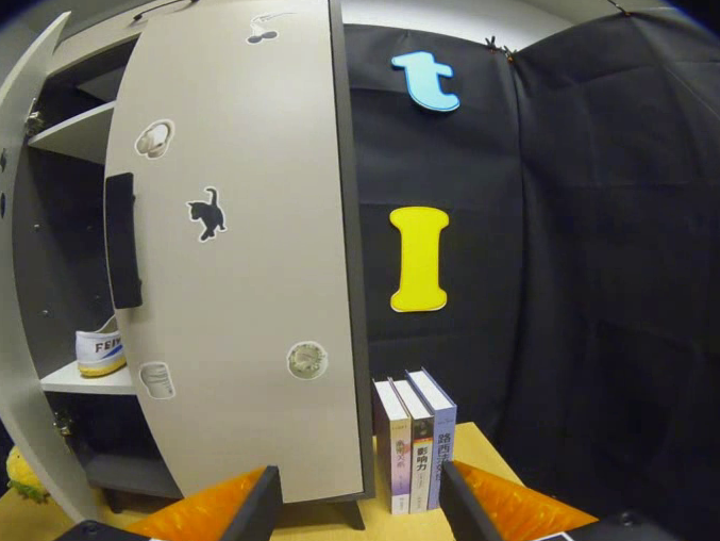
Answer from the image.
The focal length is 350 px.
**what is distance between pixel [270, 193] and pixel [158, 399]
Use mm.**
283 millimetres

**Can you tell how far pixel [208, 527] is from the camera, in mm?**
70 millimetres

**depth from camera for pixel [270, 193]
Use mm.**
323 millimetres

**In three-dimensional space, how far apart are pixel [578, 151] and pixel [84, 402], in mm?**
1277 millimetres

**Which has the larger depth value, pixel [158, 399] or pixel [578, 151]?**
Pixel [578, 151]

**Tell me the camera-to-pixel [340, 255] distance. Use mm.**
345 millimetres

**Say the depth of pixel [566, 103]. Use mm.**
720 millimetres

